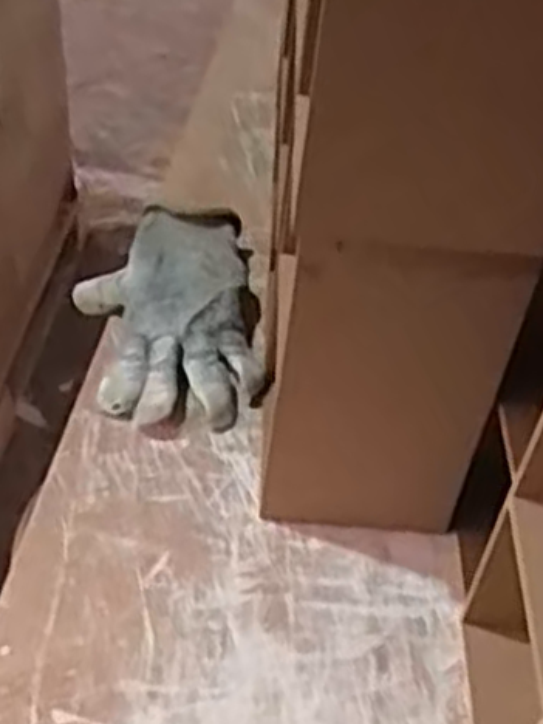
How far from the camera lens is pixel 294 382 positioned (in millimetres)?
546

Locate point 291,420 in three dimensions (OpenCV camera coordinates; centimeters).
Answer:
(1.0, 3.0, 56.9)

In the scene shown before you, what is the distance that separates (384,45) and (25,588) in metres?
0.349

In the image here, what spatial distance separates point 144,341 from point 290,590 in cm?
19.2

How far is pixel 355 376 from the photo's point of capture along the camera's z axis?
1.782 ft

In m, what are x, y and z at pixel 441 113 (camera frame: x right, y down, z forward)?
(0.067, -0.099, 0.427)

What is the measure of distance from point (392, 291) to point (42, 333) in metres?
1.219

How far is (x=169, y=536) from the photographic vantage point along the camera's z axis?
609 mm

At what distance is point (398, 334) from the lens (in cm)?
52.0

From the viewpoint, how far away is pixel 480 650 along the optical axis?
1.880ft

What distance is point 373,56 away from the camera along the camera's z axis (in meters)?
0.404

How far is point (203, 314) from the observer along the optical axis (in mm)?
695

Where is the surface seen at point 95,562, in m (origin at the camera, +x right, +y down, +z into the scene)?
(-0.099, 0.111, 0.590)

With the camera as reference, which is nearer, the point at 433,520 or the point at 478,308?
the point at 478,308

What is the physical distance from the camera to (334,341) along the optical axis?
52.1cm

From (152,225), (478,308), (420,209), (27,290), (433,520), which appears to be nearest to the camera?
(420,209)

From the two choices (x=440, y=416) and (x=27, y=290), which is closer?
(x=440, y=416)

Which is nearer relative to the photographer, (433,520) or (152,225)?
(433,520)

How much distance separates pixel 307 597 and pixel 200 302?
0.695 ft

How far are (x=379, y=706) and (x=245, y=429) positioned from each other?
0.634 feet

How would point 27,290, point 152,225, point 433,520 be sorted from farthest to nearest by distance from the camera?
point 27,290
point 152,225
point 433,520

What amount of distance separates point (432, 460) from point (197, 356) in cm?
17.4

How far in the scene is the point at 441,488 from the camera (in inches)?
23.67
